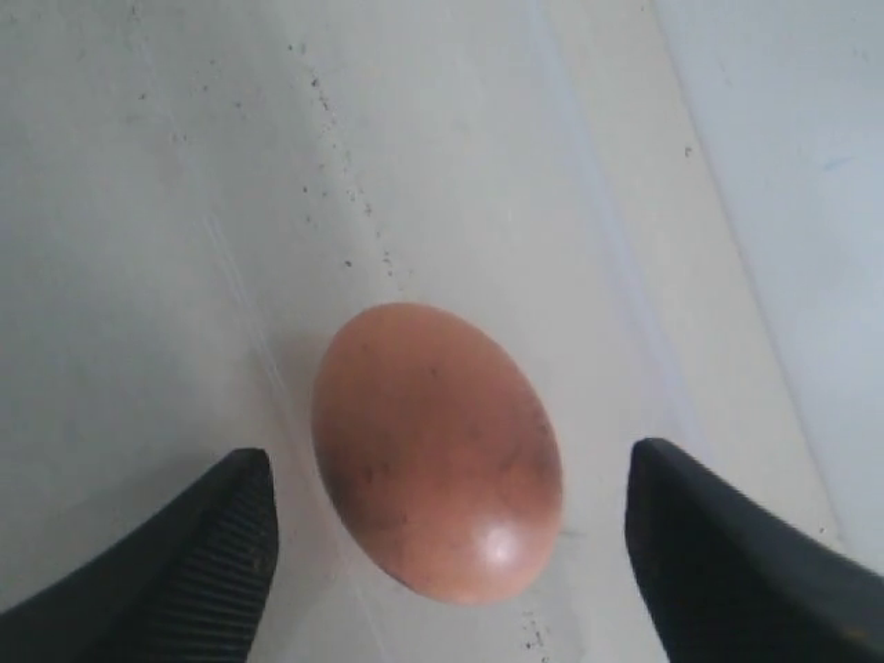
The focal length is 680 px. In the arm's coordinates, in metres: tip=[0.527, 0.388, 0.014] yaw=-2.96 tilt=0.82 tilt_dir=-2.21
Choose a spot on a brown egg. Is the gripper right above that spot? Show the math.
Brown egg: at (437, 449)
Spot straight below the gripper: (333, 481)
Error right in the image ≈ -0.013 m (measured parallel to the ground, though from here the point appears right of the landing spot)
Error up in the image ≈ 0.008 m
Image right, in the arm's axes = (cos(yaw), sin(yaw)) = (cos(-2.96), sin(-2.96)) = (-0.984, -0.181)
Image up, in the arm's axes = (-sin(yaw), cos(yaw)) = (0.181, -0.984)
Move = error right × image right + error up × image up = -0.013 × (-0.984, -0.181) + 0.008 × (0.181, -0.984) = (0.014, -0.006) m
New position = tip + move = (0.527, 0.388) + (0.014, -0.006) = (0.541, 0.382) m
Distance to move = √(0.014² + (-0.006)²) = 0.015 m
Lined up (within 0.02 m)? 0.015 < 0.02, so yes
